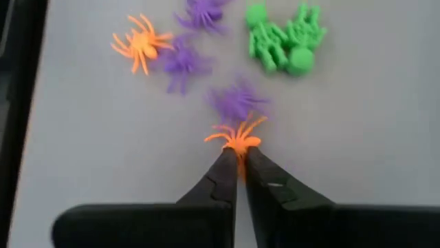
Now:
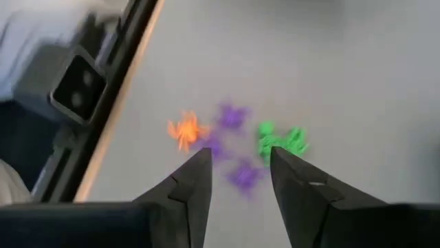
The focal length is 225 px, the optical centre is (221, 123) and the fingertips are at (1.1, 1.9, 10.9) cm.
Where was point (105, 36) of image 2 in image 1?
out of view
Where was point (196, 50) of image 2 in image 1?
out of view
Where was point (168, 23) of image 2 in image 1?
out of view
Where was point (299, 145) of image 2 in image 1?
[311, 31]
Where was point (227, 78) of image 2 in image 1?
out of view
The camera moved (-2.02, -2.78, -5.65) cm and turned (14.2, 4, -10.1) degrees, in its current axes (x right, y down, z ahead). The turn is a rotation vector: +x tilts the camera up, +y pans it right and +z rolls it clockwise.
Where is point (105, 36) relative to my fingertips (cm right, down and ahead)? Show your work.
Match in image 1: out of view, so can't triangulate
Depth by eye ~ 20.9 cm
Right of the camera ~ -10.9 cm
Down from the camera ~ -8.2 cm
Offset = (right, down, depth) - fingertips = (-10.9, -8.2, 20.9) - (1.1, 1.9, 10.9) = (-12.0, -10.1, 10.0) cm
Would closing now pinch that exact spot? no
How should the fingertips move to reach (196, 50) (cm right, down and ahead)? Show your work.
Match in image 1: out of view, so can't triangulate
Depth by eye ~ 22.2 cm
Right of the camera = (x - centre x) * depth / focal length = (196 - 221) * 22.2 / 225 = -2.5 cm
Down from the camera = (y - centre y) * depth / focal length = (50 - 123) * 22.2 / 225 = -7.2 cm
Offset = (right, down, depth) - fingertips = (-2.5, -7.2, 22.2) - (1.1, 1.9, 10.9) = (-3.6, -9.1, 11.3) cm
Would closing now pinch that exact spot? no
